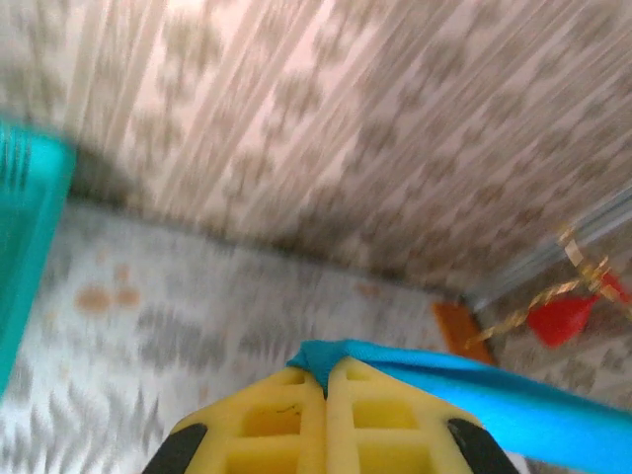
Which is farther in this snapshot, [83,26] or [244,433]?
[83,26]

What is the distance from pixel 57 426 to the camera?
400 millimetres

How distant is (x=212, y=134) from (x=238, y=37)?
14.0 cm

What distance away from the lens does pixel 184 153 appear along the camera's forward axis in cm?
54.7

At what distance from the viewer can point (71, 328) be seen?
461 mm

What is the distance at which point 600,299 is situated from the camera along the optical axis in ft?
2.57

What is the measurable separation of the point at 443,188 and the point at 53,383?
0.63m

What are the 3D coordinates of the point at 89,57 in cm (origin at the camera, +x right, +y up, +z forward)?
(-25.9, 20.2, 42.8)

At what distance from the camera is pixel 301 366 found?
8.5 centimetres

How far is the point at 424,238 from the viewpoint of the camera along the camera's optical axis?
0.80 m

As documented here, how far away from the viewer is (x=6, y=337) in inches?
13.21

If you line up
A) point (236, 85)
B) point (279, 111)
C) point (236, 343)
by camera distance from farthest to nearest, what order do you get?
point (236, 343) → point (279, 111) → point (236, 85)

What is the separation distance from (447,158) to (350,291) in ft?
1.06

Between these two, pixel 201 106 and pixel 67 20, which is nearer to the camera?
pixel 67 20

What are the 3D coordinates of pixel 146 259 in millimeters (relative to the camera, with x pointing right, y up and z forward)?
(-259, -32, 574)

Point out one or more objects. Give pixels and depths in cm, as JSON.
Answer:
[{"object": "orange board", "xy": [456, 325], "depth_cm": 91.1}]

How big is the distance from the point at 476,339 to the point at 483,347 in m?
0.03

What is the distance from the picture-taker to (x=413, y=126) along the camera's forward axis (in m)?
0.57
